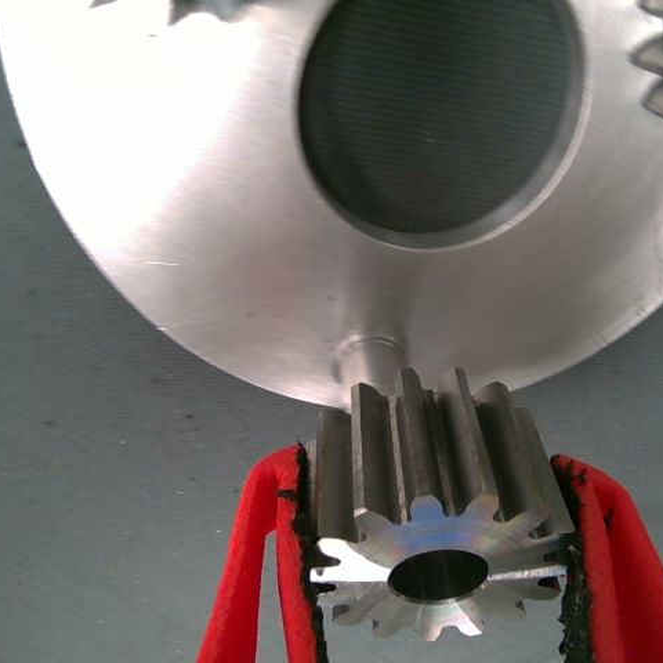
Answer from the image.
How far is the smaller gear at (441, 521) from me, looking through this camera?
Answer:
about 73 millimetres
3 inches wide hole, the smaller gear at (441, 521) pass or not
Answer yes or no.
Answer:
yes
